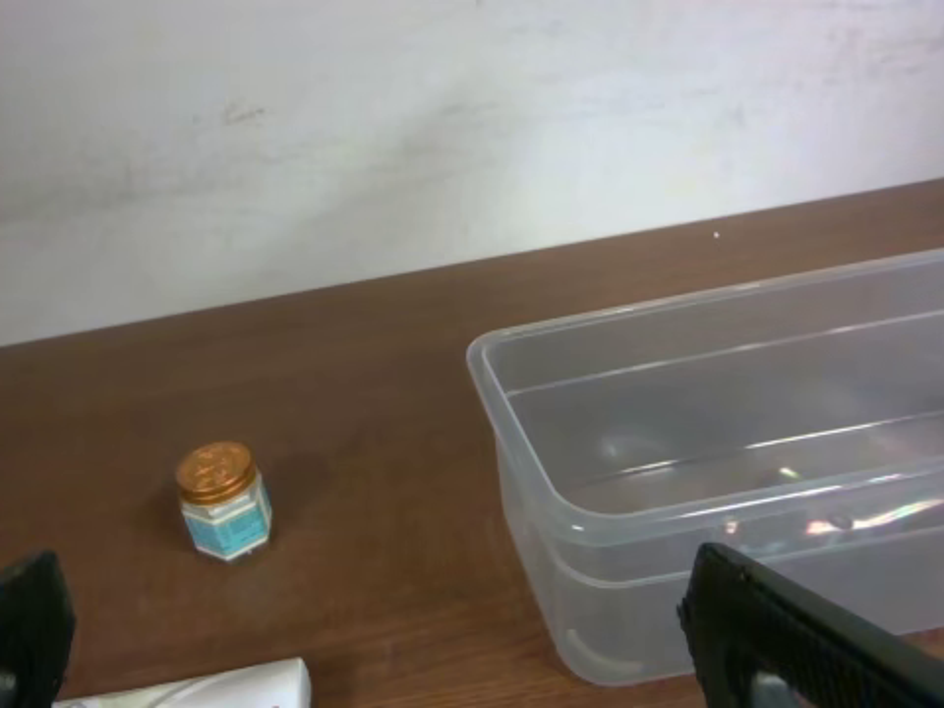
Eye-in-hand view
If the image centre were the origin and the x-axis pointed left, would the jar's x value be negative or positive?
Answer: positive
In a horizontally flipped print of this photo, which half, left or right, should you tell a friend to check for the jar?
Answer: right
